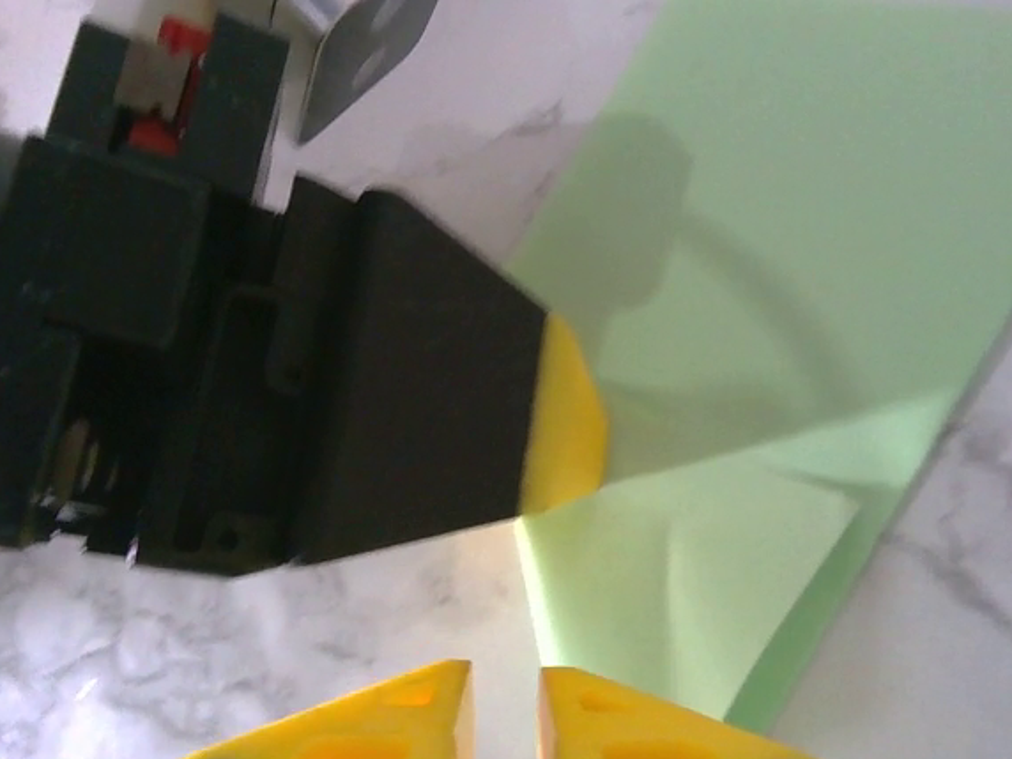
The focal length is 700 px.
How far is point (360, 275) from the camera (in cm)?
10.4
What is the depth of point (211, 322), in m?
0.098
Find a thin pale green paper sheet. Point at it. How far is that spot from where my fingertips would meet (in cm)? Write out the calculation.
Where the fingertips would meet: pixel (508, 699), depth ≈ 9.3 cm
Thin pale green paper sheet: pixel (789, 243), depth ≈ 14.6 cm
Forward = object depth − fingertip depth = 14.6 − 9.3 = 5.3 cm
Right of the fingertips ≈ 6.0 cm
Down from the fingertips ≈ -7.6 cm
Total distance = √(forward² + right² + down²) = √(5.3² + 6.0² + (-7.6)²) = 11.0 cm
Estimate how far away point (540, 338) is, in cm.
11.7
